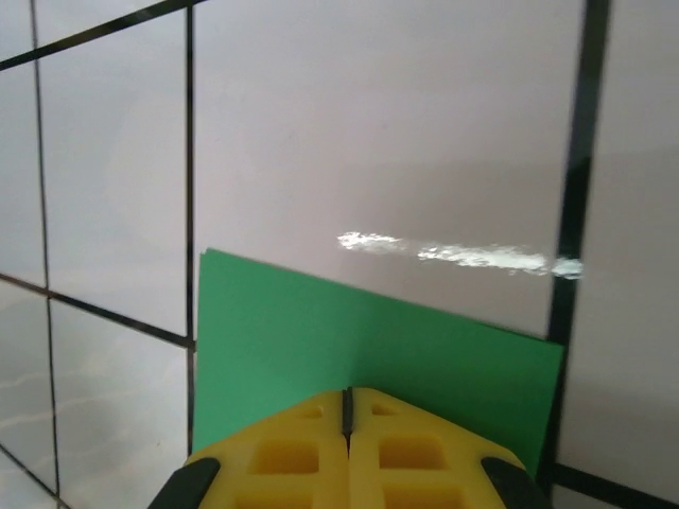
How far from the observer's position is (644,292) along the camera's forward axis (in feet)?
0.212

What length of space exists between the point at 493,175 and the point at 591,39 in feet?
0.082

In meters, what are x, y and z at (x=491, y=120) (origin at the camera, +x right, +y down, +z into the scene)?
(0.027, -0.025, 0.075)

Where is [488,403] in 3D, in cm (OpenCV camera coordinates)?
(2.8, 2.8, 7.9)

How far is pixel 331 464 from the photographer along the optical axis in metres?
0.062

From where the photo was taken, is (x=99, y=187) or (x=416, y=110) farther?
(x=99, y=187)

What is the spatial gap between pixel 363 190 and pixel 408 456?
0.053 metres

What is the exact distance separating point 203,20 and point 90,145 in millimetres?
70

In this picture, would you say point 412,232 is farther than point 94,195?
No

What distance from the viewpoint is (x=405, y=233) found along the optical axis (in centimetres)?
8.6

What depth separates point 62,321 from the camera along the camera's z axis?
178 mm

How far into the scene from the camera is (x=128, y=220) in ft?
0.467

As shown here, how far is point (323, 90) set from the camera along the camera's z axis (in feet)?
0.309

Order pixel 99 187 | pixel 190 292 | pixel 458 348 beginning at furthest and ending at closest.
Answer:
pixel 99 187 → pixel 190 292 → pixel 458 348

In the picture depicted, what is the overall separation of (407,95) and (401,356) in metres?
0.054

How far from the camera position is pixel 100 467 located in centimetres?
17.1

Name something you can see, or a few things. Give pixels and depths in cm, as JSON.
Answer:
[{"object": "sheet", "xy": [350, 339], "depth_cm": 9.6}]

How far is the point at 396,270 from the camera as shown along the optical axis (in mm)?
88
